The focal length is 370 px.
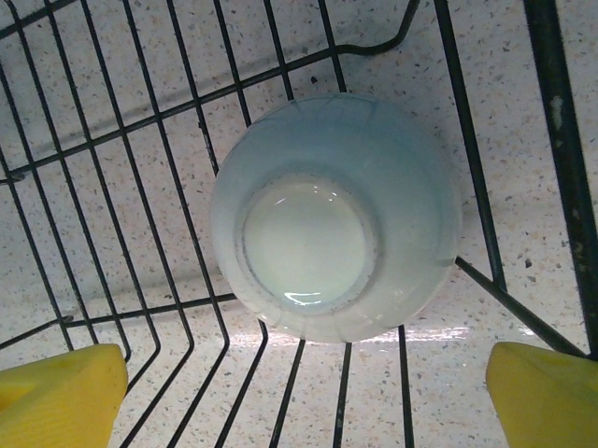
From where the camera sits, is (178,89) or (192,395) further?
(192,395)

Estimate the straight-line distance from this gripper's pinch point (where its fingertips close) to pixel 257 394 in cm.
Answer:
17.4

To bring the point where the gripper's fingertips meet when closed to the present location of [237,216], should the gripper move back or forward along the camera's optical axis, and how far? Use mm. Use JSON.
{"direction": "forward", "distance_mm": 40}

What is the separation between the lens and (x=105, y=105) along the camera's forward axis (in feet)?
0.79

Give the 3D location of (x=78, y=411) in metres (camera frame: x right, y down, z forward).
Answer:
(-0.046, 0.039, 0.076)

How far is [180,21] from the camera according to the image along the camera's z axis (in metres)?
0.21

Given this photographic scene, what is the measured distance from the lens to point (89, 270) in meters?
0.27

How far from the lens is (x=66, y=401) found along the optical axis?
7.2 cm

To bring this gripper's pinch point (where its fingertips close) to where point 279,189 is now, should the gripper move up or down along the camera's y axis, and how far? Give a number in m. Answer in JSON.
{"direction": "up", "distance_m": 0.047}

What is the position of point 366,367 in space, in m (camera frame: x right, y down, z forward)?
(0.040, 0.084, 0.220)

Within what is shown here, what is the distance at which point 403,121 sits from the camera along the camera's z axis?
0.14m

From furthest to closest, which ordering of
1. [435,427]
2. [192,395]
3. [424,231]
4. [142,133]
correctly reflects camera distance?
[192,395] → [142,133] → [435,427] → [424,231]

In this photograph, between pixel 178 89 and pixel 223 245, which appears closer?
pixel 223 245

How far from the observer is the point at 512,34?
17.0 centimetres

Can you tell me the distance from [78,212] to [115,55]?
0.362 feet

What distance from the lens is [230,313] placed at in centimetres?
24.1

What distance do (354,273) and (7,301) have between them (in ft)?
1.05

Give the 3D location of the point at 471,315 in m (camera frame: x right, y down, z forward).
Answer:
(0.093, 0.048, 0.198)

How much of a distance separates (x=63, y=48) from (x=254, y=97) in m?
0.14

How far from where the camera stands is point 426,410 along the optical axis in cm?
21.4

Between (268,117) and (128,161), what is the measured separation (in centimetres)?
14.5

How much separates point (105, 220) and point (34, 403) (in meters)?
0.22

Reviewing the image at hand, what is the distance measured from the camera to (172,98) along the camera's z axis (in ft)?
0.74

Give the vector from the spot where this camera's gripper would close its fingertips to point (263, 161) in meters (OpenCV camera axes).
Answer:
(-0.015, -0.058, 0.038)

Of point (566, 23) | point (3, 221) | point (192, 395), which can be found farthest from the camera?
point (3, 221)

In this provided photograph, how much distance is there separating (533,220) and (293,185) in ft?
0.44

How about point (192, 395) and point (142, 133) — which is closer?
point (142, 133)
